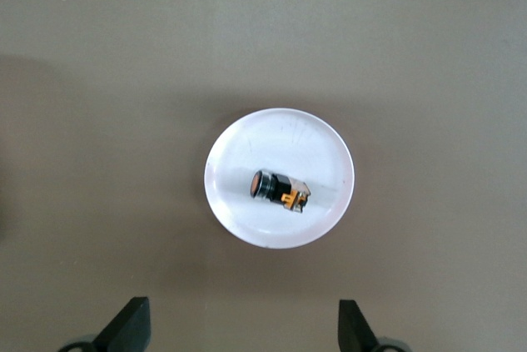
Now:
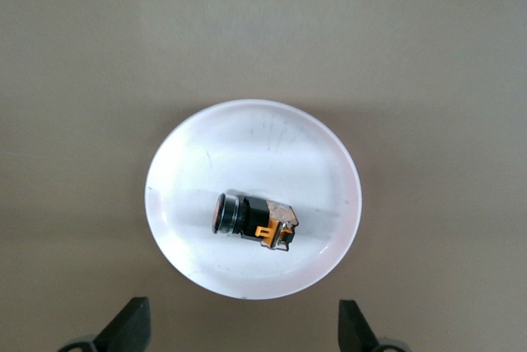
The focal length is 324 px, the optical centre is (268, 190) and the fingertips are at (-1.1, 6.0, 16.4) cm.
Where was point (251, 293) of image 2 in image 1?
[272, 243]
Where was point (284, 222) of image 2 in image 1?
[301, 192]
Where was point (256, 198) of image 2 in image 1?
[281, 175]
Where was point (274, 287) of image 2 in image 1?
[288, 239]
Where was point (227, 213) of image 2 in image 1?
[264, 184]
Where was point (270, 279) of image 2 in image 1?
[286, 234]
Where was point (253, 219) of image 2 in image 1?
[280, 189]
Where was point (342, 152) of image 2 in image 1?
[343, 147]
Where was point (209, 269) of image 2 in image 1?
[243, 224]
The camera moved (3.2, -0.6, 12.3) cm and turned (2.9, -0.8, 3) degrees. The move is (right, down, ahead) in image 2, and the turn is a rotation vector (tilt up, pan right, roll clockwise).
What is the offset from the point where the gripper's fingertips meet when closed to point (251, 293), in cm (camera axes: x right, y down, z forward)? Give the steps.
Same point in image 1: (272, 243)
Lens distortion: small
Corrected for the turn = (272, 243) rotated by (-2.9, 0.8, -3) degrees = (280, 260)
Parallax in y = 260 - 293 = -33 px
Pixels from centre = 260 - 190 = 70 px
Depth = (focal length · move down - pixels from centre · move ahead) / parallax = (324 · (-0.6) - 70 · 12.3) / (-33) = (-194.4 - 861) / (-33) = -1055.4 / (-33) = 32.0 cm
Right of the camera = (x - centre x) · depth / focal length = (251 - 268) · 32.0 / 324 = -1.7 cm
Down from the camera = (y - centre y) · depth / focal length = (293 - 190) · 32.0 / 324 = 10.2 cm
From the fingertips = (right, down, depth) - fingertips = (-1.7, 10.2, 32.0) - (-1.1, 6.0, 16.4) = (-0.6, 4.2, 15.6) cm
Would the fingertips close on that exact spot? no
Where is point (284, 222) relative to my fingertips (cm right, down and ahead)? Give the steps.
Same point in image 1: (301, 192)
Lens distortion: small
Corrected for the turn = (301, 192) rotated by (-2.9, 0.8, -3) degrees = (306, 207)
Parallax in x = 306 - 284 = 22 px
Pixels from centre = 306 - 268 = 38 px
Depth = (focal length · move right - pixels from centre · move ahead) / parallax = (324 · 3.2 - 38 · 12.3) / 22 = (1036.8 - 467.4) / 22 = 569.4 / 22 = 25.9 cm
Right of the camera = (x - centre x) · depth / focal length = (284 - 268) · 25.9 / 324 = 1.3 cm
Down from the camera = (y - centre y) · depth / focal length = (222 - 190) · 25.9 / 324 = 2.6 cm
From the fingertips = (right, down, depth) - fingertips = (1.3, 2.6, 25.9) - (-1.1, 6.0, 16.4) = (2.4, -3.4, 9.5) cm
Would the fingertips close on that exact spot? no
